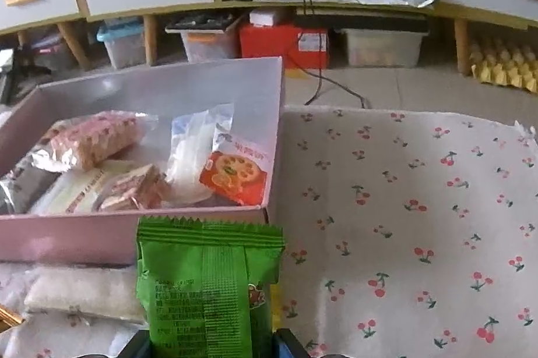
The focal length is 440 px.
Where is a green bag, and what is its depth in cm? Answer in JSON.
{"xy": [206, 278], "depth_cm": 13.3}
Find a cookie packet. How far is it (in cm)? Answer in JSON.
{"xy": [235, 173], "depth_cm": 28.4}
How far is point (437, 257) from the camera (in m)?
0.260
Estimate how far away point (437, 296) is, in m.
0.242
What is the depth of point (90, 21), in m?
1.180
